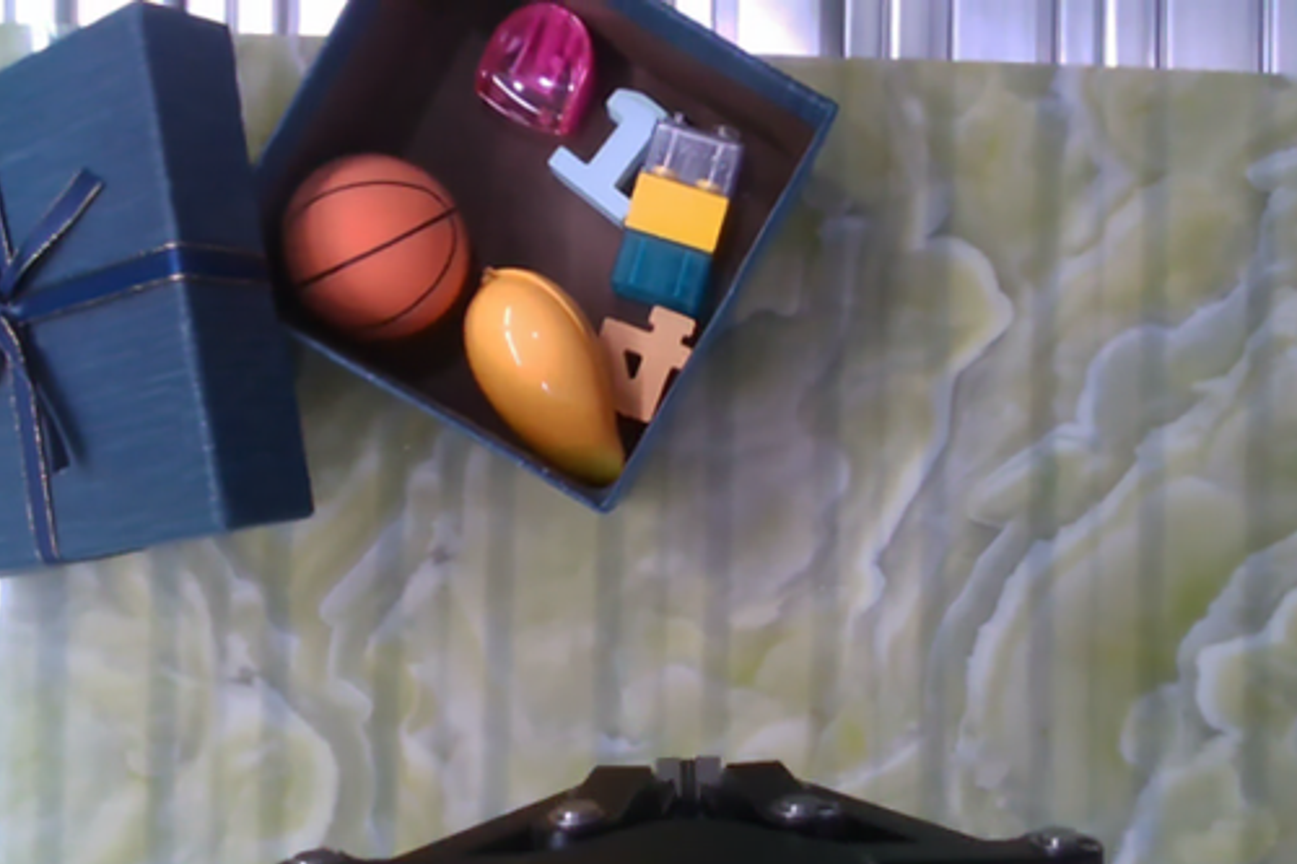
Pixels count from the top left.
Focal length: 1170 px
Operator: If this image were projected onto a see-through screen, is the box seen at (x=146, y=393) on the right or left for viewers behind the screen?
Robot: right
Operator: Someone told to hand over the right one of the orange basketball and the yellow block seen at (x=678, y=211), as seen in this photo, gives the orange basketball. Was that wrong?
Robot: yes
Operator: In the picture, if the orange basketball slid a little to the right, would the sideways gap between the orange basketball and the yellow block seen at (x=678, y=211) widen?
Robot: no
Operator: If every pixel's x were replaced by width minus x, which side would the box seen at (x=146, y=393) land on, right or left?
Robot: right
